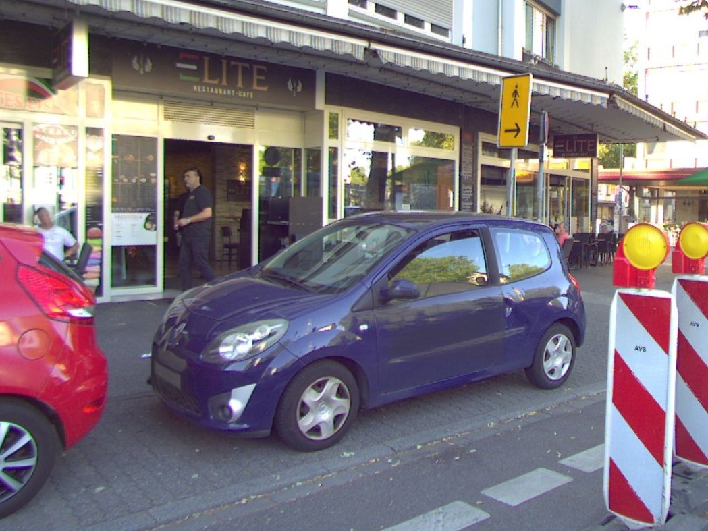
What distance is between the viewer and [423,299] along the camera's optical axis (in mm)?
4817

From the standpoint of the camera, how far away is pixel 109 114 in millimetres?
9284

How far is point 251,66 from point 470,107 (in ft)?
17.1

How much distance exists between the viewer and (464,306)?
5.01 meters

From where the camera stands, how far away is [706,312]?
9.27 m

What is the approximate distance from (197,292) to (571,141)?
13645mm

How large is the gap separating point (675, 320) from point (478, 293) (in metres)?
5.06

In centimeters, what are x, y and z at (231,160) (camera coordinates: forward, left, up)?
(1683, 291, 246)

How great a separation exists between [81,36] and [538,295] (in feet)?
18.5

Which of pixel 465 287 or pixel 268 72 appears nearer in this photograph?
pixel 465 287

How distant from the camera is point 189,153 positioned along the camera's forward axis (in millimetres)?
19116

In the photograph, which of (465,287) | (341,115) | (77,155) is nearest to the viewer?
(465,287)

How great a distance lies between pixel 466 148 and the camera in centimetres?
1345

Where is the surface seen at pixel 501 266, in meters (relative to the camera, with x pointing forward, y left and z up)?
(5.27, -1.18, -0.01)

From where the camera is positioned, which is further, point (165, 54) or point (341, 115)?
point (341, 115)

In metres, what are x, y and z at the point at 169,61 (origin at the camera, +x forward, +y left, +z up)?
(9.56, 2.49, 2.71)

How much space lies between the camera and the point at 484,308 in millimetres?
5152

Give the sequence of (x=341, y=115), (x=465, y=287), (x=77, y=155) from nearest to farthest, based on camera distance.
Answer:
1. (x=465, y=287)
2. (x=77, y=155)
3. (x=341, y=115)

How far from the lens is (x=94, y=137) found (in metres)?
9.20

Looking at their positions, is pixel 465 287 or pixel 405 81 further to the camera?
pixel 405 81

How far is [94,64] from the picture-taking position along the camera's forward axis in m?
9.09

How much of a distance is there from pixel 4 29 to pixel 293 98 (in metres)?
3.78

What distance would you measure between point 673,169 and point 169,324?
3017 centimetres
